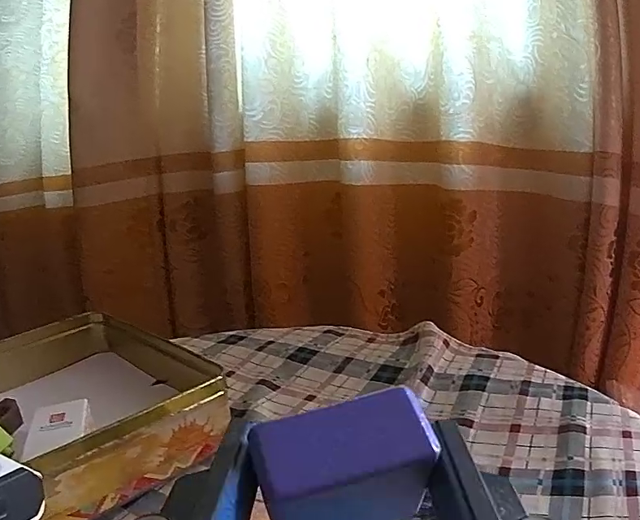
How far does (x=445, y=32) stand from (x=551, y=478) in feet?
1.849

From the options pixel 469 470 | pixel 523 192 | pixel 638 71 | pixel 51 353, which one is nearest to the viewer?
pixel 469 470

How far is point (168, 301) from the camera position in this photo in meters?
0.866

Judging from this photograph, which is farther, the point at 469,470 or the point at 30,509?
the point at 30,509

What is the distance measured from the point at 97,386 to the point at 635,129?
0.649m

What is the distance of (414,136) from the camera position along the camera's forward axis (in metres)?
0.695

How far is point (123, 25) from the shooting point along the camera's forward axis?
73.0 cm

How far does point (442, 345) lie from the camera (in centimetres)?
42.1

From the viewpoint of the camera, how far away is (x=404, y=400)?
0.105 meters

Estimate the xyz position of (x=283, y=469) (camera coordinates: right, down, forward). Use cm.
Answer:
(-0.8, 4.1, 9.3)

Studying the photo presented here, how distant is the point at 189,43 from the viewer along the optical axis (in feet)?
2.528

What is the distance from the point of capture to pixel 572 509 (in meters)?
0.223

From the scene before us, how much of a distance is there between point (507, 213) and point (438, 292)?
0.150 metres

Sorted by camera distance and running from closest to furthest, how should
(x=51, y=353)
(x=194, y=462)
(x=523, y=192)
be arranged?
(x=194, y=462) → (x=51, y=353) → (x=523, y=192)

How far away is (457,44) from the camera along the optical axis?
60.4 centimetres

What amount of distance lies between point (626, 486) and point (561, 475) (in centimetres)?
4.2

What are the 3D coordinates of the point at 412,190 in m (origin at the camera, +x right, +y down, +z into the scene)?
(0.130, -0.099, 0.690)

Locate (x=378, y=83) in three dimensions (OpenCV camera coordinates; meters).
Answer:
(0.081, -0.250, 0.671)

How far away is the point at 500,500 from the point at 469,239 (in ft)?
1.968

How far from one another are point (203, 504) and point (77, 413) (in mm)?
256

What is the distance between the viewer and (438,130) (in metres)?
0.653

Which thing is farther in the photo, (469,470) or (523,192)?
(523,192)

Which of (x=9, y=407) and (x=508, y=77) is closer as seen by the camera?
(x=9, y=407)
